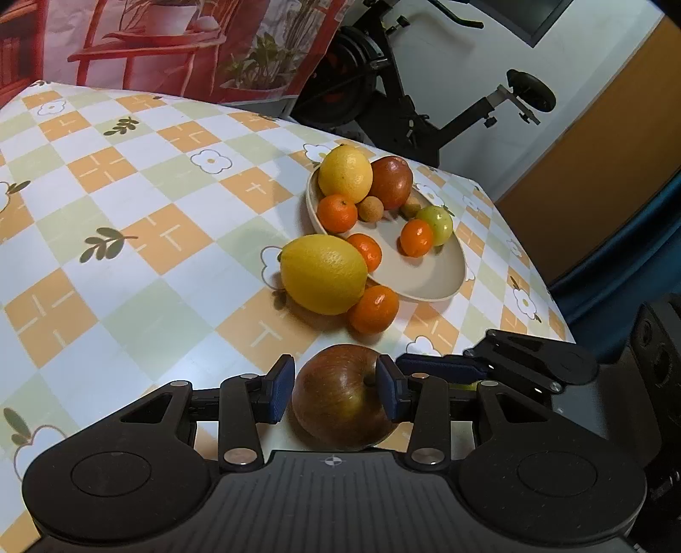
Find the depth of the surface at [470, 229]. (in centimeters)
47.1 centimeters
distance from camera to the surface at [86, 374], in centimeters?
14.1 centimeters
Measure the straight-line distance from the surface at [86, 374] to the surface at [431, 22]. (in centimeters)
164.9 centimeters
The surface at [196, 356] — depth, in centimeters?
18.4 centimeters
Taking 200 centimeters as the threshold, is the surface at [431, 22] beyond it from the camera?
no
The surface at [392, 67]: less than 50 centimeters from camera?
no
